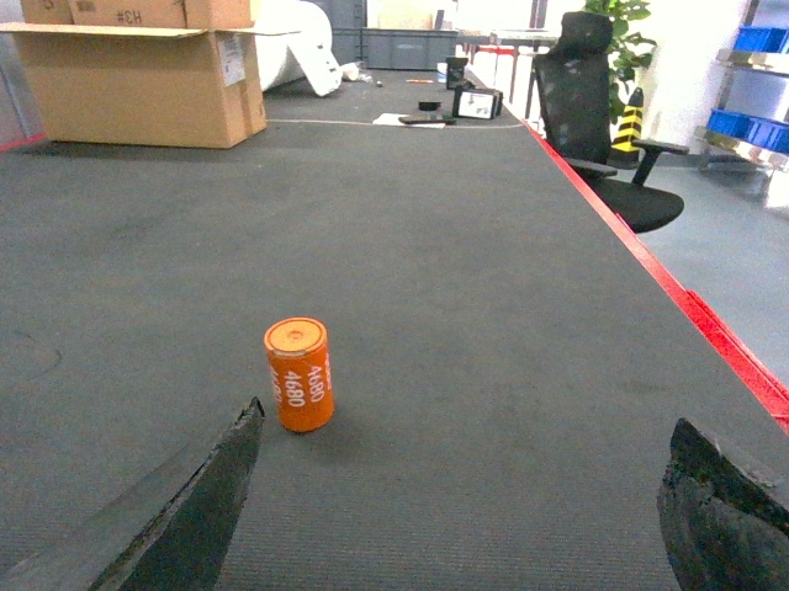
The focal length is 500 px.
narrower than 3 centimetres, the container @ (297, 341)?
no
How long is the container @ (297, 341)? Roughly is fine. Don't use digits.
nine centimetres
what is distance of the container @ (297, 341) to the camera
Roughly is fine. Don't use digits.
thirty-seven centimetres
